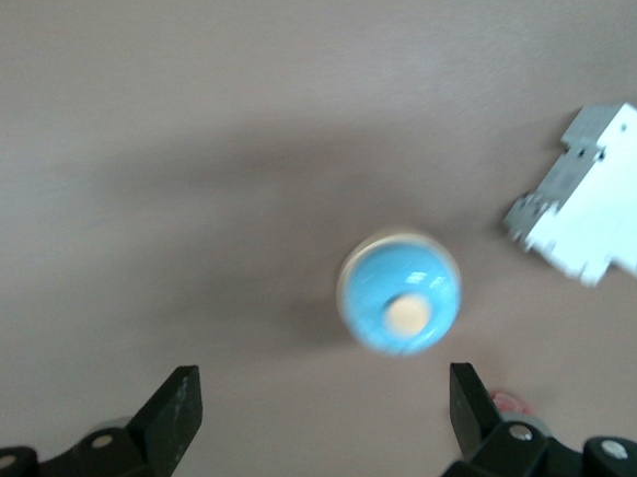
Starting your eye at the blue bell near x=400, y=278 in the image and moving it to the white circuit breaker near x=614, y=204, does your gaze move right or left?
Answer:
right
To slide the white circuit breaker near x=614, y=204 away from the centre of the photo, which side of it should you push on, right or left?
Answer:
left
